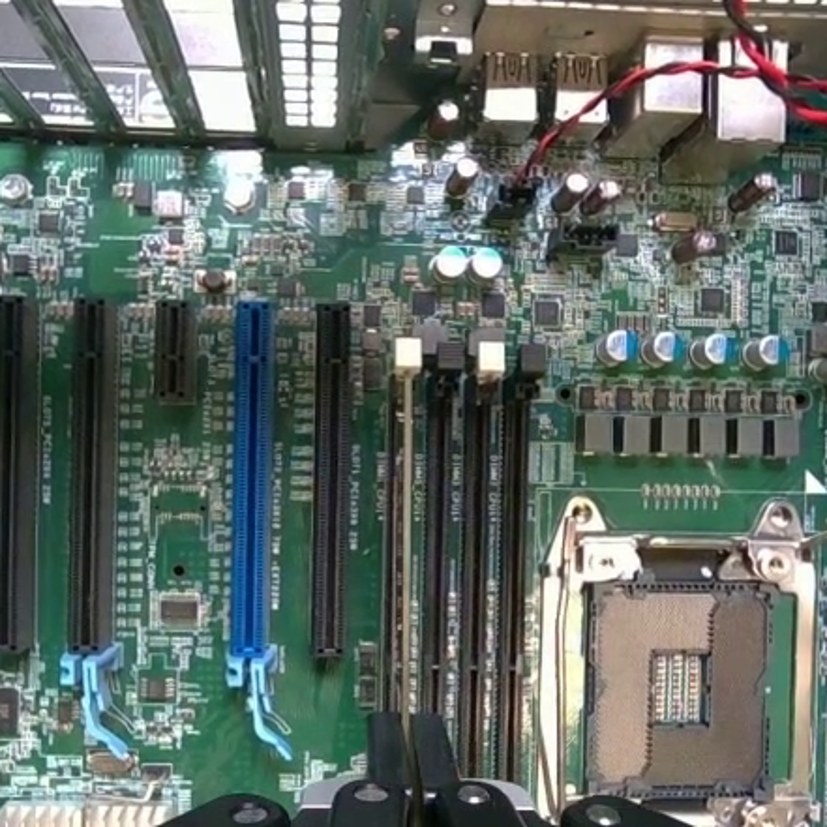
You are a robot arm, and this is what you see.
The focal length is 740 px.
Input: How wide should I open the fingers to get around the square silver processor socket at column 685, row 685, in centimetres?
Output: 4.8
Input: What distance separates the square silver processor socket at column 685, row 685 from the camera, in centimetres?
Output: 20.2
